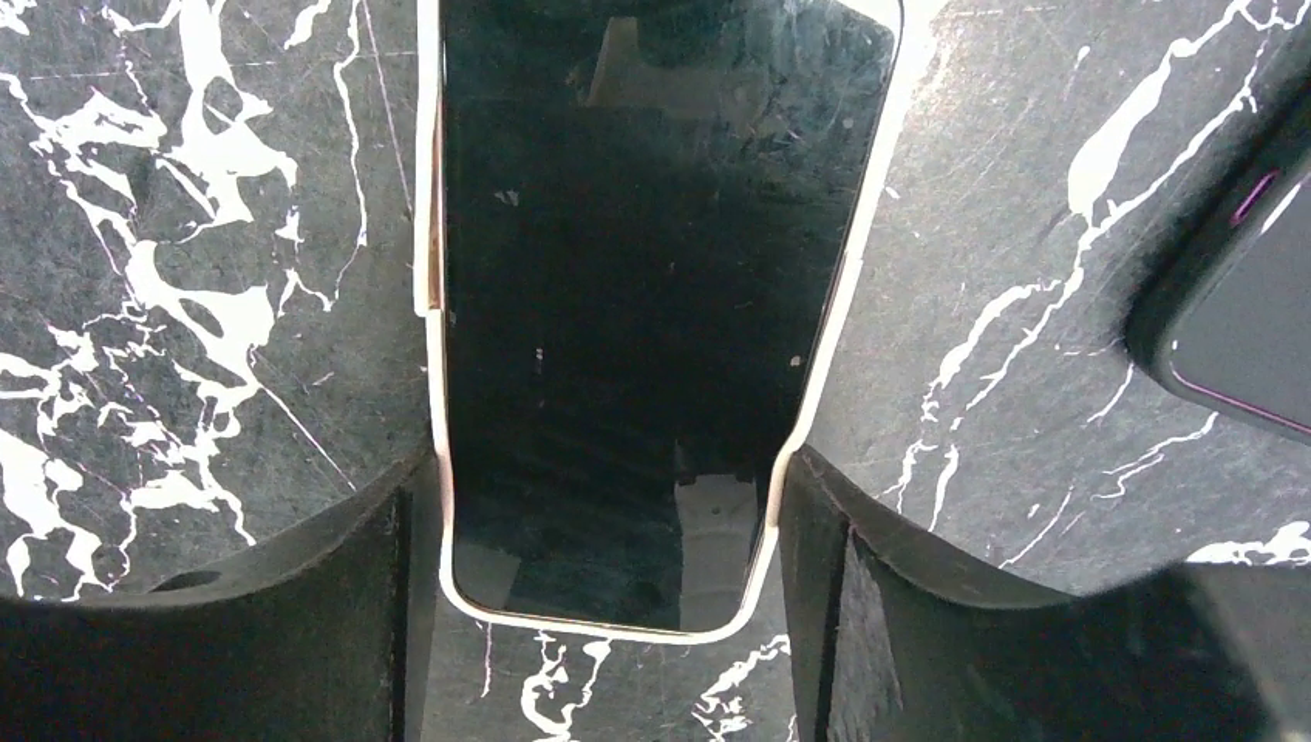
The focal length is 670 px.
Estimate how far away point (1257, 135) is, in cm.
12.1
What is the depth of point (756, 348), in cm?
12.8
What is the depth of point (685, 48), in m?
0.11
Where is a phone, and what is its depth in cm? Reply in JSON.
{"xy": [643, 200], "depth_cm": 11.6}
